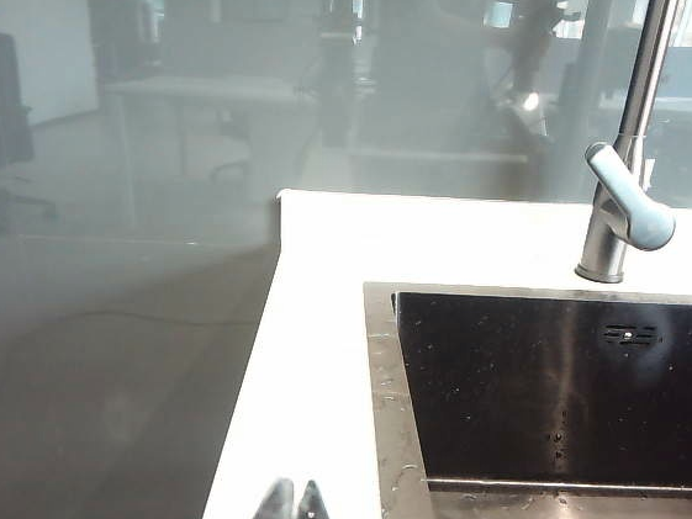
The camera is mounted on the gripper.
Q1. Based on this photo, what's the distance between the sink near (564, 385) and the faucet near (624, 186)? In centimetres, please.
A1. 18.8 centimetres

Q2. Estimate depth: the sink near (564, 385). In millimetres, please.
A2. 522 millimetres

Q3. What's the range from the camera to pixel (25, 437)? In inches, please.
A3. 28.2 inches

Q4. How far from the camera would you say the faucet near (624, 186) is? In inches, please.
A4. 18.6 inches

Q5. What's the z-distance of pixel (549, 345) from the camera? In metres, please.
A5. 0.509 metres

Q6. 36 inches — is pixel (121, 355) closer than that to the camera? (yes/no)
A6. Yes

